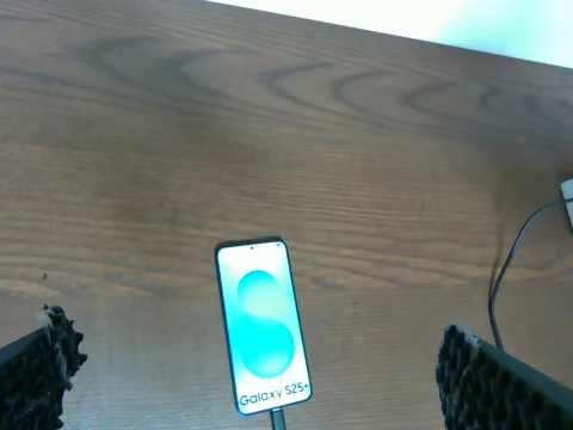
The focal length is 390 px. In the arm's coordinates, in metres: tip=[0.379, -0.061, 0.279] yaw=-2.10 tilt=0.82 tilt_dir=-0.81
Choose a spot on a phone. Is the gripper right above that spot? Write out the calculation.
Phone: at (259, 302)
Going straight down, the gripper lands at: (169, 347)
Offset right in the picture ≈ 0.083 m
Offset up in the picture ≈ 0.043 m
Picture right, in the arm's axes = (cos(yaw), sin(yaw)) = (cos(-2.10), sin(-2.10)) = (-0.505, -0.863)
Picture up, in the arm's axes = (-sin(yaw), cos(yaw)) = (0.863, -0.505)
Move = offset right × picture right + offset up × picture up = 0.083 × (-0.505, -0.863) + 0.043 × (0.863, -0.505) = (-0.005, -0.093) m
Goal = tip + move = (0.379, -0.061) + (-0.005, -0.093) = (0.374, -0.154) m
Length of the move = √((-0.005)² + (-0.093)²) = 0.093 m
Lined up (within 0.02 m)? 0.093 ≥ 0.02, so no
